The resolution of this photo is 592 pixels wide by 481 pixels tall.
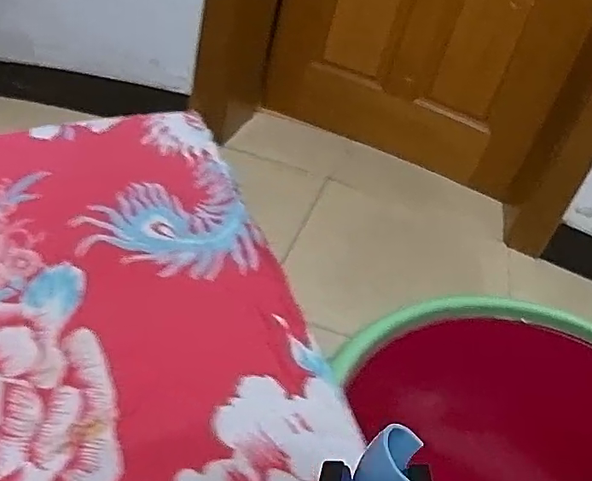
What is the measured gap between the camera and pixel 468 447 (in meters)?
0.37

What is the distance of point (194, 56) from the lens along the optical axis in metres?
1.29

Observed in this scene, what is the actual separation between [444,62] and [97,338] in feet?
4.32

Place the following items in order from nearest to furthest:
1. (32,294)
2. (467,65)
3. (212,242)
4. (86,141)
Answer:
1. (32,294)
2. (212,242)
3. (86,141)
4. (467,65)

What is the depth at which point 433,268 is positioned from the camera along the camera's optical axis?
1167mm

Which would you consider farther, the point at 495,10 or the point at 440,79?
the point at 440,79

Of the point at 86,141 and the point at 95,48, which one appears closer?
the point at 86,141

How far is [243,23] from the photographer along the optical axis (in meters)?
1.26

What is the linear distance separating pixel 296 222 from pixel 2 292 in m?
1.00

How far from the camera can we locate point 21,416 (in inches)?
6.89

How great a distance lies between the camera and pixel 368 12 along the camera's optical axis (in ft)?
4.36

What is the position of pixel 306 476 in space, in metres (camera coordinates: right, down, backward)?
(0.002, 0.084, -0.175)

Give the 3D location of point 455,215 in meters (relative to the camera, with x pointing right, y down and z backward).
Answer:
(0.415, -0.073, -1.348)

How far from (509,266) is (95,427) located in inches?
47.79

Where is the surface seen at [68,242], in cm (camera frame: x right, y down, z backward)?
(-11.5, -0.3, -25.1)

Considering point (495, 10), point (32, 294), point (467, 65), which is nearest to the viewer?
point (32, 294)

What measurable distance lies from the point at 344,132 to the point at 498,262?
60.2 centimetres

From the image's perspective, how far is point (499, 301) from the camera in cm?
30.8

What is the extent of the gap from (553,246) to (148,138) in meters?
1.18

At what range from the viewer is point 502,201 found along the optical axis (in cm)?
145.6

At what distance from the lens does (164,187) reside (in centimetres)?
29.7

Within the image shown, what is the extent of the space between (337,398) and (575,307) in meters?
1.17
